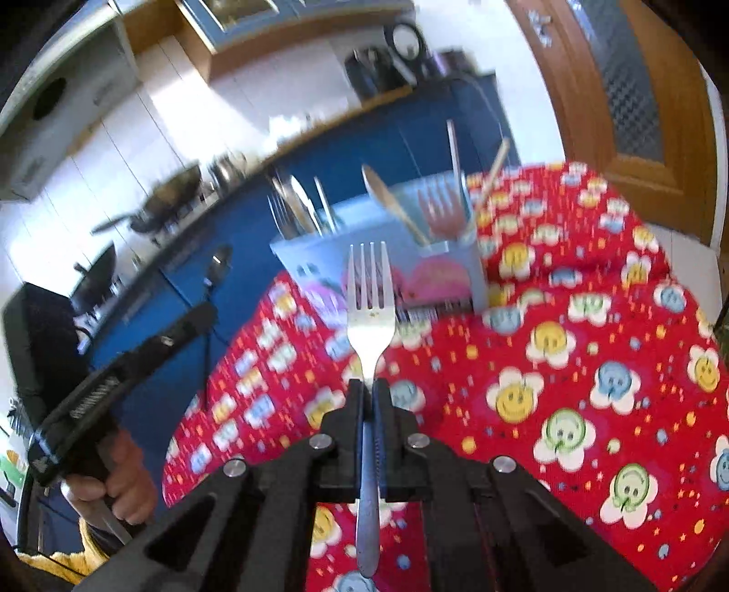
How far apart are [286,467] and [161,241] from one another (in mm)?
1009

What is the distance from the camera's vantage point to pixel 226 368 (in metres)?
0.370

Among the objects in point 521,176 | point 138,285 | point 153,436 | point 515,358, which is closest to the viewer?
point 515,358

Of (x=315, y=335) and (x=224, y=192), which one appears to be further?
(x=224, y=192)

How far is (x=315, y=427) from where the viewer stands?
0.227 m

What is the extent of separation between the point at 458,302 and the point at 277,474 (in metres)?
0.209

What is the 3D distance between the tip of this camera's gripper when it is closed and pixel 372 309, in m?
0.041

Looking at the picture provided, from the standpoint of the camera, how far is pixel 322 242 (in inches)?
9.08

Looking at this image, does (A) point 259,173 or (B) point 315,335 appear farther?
(A) point 259,173

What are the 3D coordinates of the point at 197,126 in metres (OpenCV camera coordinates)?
(-0.714, -0.806, 0.821)

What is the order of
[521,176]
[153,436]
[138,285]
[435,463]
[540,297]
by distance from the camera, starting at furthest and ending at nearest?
[153,436]
[138,285]
[521,176]
[540,297]
[435,463]

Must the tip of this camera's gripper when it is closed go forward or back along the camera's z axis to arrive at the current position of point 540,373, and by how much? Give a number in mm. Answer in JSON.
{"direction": "forward", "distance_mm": 32}

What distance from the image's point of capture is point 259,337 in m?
0.383

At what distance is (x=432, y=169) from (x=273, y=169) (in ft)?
1.936

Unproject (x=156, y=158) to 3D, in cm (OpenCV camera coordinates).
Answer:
(-87.0, -66.0, 77.9)

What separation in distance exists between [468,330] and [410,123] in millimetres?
909

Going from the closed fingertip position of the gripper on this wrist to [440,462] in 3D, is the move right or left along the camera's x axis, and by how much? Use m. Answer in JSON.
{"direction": "right", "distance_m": 0.020}

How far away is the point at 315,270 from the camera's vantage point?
25.9 cm

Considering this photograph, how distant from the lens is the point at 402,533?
0.430 feet

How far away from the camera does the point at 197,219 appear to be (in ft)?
1.923

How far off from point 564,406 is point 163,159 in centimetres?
137.2

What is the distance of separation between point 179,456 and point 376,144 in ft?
3.061

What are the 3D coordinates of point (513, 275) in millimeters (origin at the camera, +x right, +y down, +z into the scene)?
(148, -41, 250)

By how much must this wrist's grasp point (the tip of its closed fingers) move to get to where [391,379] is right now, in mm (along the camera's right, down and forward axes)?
(20, 16, 97)

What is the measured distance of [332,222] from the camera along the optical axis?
0.287 metres

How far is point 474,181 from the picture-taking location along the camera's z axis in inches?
16.52

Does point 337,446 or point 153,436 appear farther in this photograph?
point 153,436
